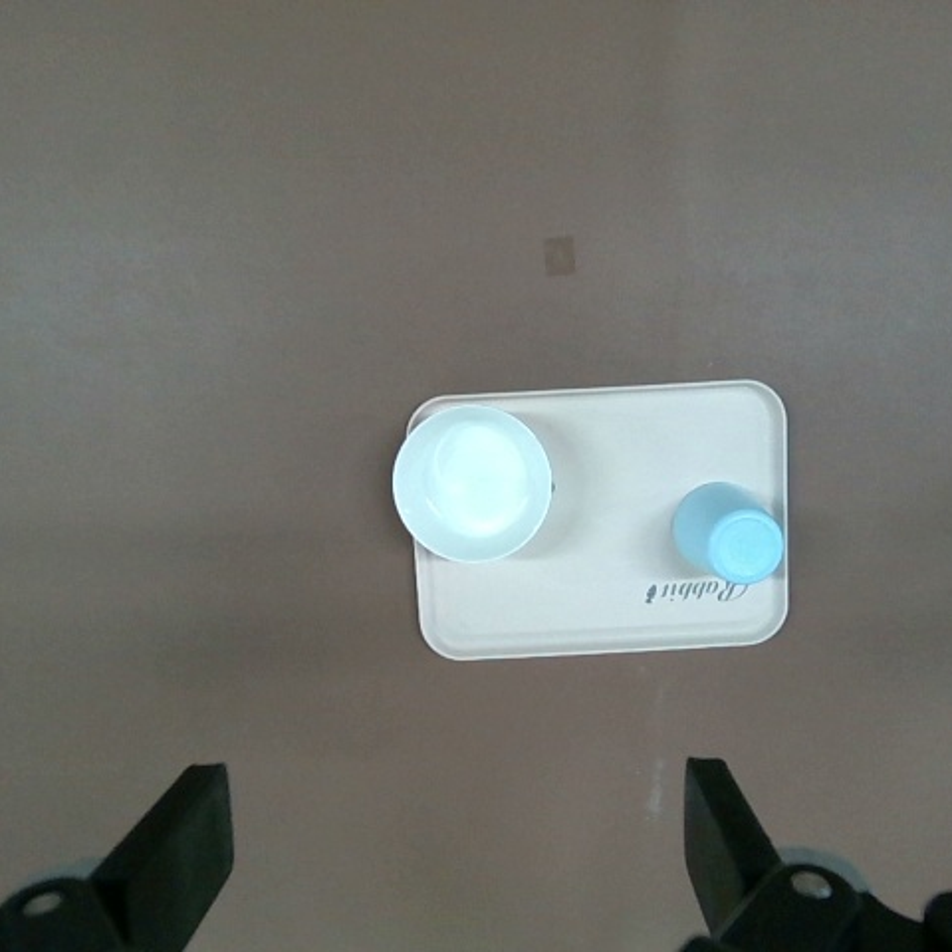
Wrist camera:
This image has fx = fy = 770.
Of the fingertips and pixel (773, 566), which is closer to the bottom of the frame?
The fingertips are closer to the bottom edge than pixel (773, 566).

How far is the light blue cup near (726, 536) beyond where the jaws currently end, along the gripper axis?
That'd be 15.0 in.

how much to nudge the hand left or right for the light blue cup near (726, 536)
6.4 in to the right, approximately.

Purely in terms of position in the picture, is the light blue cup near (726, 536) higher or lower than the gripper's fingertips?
In the picture, the light blue cup near (726, 536) appears higher than the gripper's fingertips.

